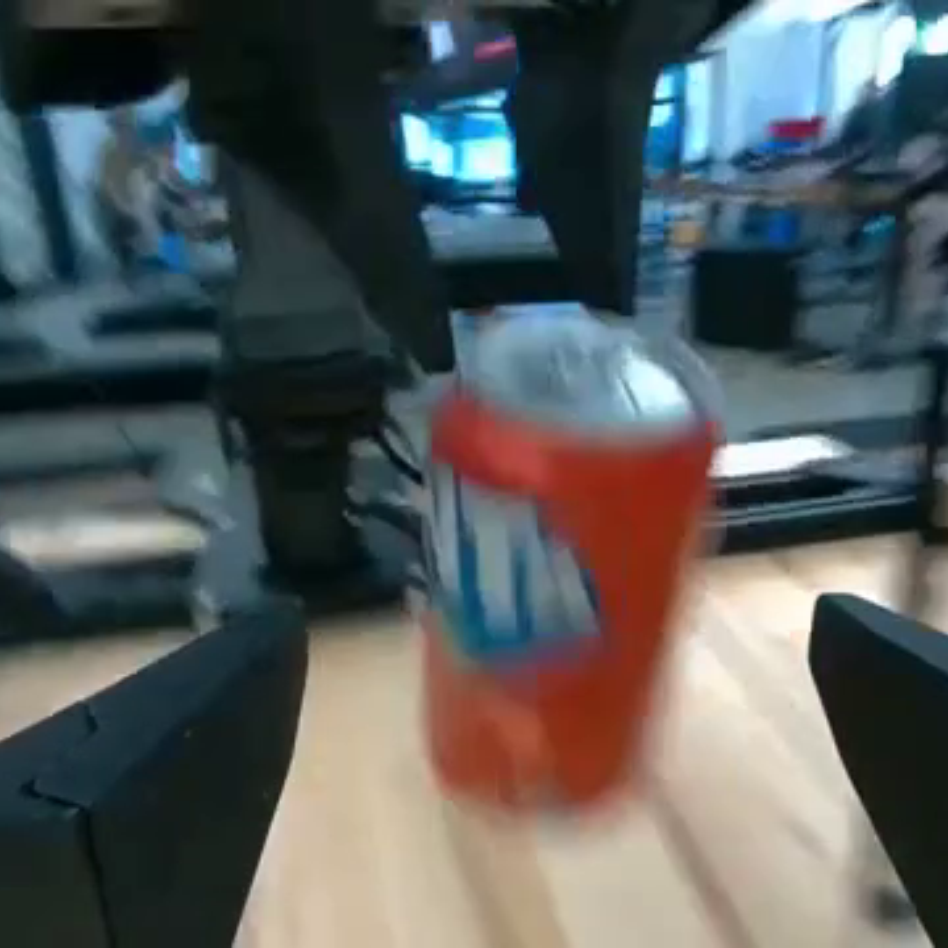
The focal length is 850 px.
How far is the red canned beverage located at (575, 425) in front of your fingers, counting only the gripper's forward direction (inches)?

It's 2.2 in.

